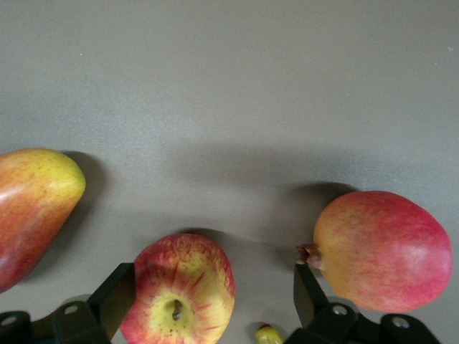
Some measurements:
(1) Could you tell me how far to the left or right the apple seen at [178, 297] is from the fingers (millimetres)? Tell me briefly.
Solution: Should be 19 millimetres left.
(2) Find how much the apple seen at [178, 297] is above or below the end effector axis, per the wrist camera. (in millimetres) Tell me briefly.
Solution: 4 millimetres down.
